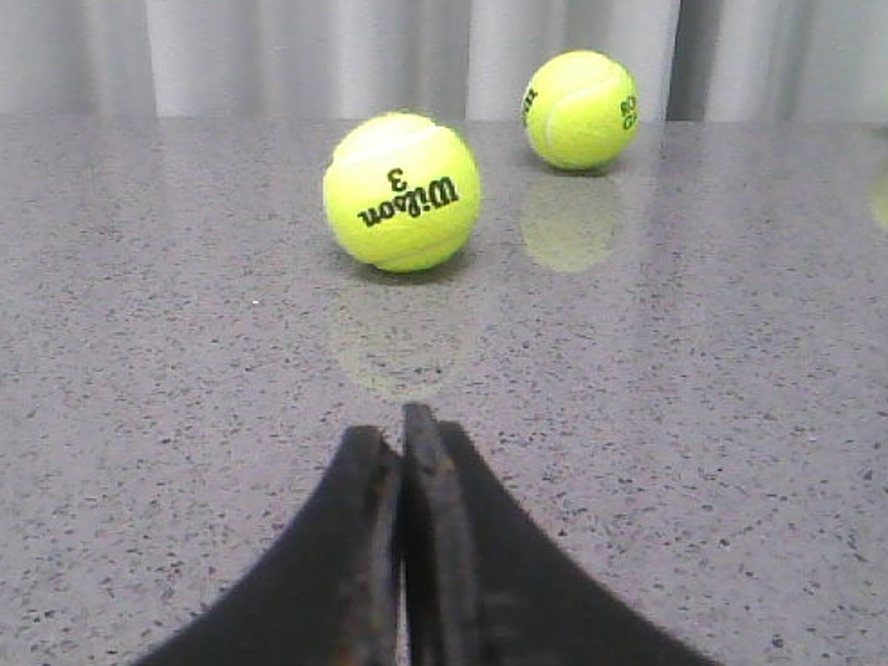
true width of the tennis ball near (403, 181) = 6.4 centimetres.
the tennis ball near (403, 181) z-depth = 34.5 centimetres.
